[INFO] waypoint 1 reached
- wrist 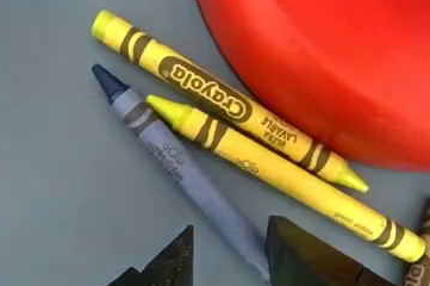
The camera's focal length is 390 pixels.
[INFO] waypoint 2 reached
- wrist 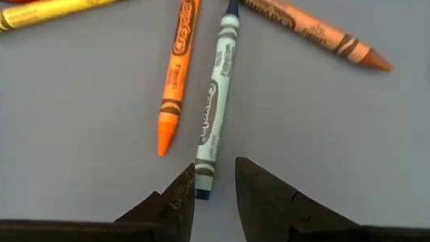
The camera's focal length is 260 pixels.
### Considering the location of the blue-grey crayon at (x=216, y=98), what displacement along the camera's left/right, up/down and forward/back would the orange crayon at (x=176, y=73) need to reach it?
right by 0.018 m / down by 0.011 m / back by 0.002 m

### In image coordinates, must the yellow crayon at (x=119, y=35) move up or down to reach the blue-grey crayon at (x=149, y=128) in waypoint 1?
down

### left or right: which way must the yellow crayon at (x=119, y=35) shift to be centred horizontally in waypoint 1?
right

